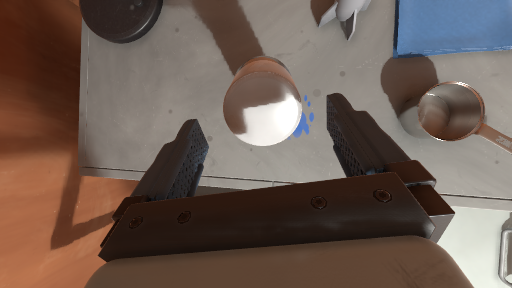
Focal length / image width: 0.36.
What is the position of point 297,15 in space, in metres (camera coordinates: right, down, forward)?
(0.071, -0.220, 0.342)

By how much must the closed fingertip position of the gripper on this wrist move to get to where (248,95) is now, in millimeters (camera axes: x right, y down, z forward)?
(-10, -21, -1)

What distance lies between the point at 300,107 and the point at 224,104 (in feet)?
0.196

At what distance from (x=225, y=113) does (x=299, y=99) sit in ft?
0.194

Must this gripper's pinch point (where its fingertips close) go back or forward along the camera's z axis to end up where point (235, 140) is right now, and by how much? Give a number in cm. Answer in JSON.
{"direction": "forward", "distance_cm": 20.8}

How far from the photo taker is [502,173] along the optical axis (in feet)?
0.993

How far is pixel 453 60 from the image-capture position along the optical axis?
1.017 feet

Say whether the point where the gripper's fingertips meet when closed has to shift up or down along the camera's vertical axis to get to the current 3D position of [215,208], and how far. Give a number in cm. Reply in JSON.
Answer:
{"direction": "down", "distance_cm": 3.7}

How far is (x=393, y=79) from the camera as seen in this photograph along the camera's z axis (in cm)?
32.2

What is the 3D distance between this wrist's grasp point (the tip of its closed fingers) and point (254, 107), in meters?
0.014

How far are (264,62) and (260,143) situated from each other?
0.071 meters

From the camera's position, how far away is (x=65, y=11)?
56.0 cm

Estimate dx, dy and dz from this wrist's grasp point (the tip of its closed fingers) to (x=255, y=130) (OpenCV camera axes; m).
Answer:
(-0.005, 0.005, 0.013)

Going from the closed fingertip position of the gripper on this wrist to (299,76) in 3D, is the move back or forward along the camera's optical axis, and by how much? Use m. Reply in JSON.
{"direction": "forward", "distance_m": 0.190}

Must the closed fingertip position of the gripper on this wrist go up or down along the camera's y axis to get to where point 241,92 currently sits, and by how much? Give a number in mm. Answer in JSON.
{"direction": "up", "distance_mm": 23}

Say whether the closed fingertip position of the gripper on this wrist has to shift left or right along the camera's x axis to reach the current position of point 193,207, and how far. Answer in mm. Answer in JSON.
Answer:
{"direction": "left", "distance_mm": 26}

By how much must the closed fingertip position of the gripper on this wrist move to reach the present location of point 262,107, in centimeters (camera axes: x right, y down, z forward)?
(0.0, -1.2, 0.3)

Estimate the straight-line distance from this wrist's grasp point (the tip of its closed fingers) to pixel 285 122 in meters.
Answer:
0.021

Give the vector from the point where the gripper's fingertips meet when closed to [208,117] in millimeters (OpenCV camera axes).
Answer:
(-92, -33, 215)

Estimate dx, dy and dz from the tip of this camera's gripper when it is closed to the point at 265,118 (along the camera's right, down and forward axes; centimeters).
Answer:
(0.3, -0.5, 0.7)
